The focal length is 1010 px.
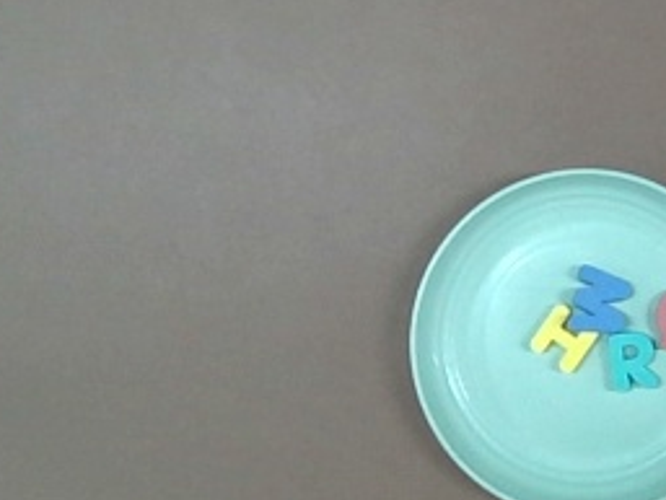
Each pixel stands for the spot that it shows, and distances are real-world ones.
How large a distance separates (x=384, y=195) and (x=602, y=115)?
0.454ft

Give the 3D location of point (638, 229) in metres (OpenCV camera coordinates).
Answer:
(0.178, -0.012, 0.568)

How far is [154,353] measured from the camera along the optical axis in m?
0.64

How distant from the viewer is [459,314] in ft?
1.93

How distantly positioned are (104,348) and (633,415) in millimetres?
320

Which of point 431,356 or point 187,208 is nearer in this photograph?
point 431,356

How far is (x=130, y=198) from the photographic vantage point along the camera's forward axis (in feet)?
2.10

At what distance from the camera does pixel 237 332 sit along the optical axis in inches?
24.66

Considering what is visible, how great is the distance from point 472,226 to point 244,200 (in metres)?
0.14

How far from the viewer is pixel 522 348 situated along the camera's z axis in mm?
586

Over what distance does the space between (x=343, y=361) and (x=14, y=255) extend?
21.3 centimetres

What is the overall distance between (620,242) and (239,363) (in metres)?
0.24

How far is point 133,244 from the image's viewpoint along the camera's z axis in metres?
0.64

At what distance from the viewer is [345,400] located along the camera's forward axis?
2.012 ft

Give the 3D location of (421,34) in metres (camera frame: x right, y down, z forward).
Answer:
(0.053, -0.129, 0.599)

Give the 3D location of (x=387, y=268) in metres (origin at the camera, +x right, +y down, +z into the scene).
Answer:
(0.034, 0.011, 0.606)

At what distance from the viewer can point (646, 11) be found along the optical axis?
22.45 inches

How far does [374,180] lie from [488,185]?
0.07 meters

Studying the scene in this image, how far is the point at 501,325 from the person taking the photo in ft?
1.93
